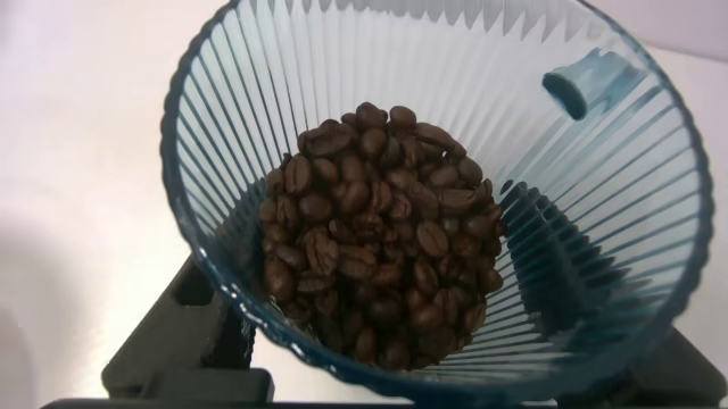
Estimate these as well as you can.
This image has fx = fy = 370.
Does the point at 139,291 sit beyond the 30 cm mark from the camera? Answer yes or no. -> no
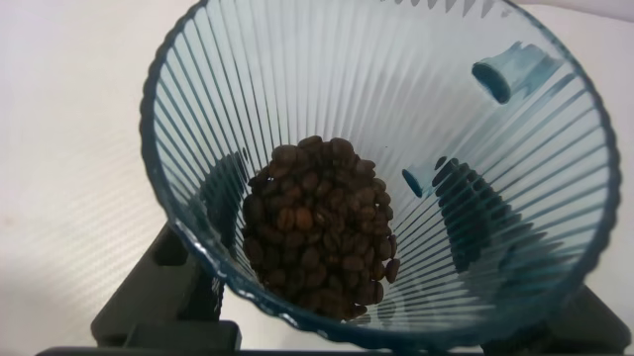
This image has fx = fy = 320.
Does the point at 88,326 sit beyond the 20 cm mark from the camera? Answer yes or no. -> no
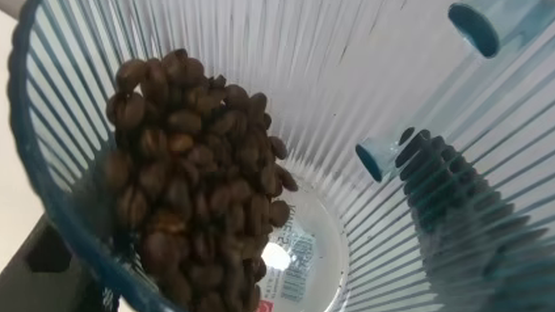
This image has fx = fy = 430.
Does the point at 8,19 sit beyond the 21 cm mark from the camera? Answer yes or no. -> yes
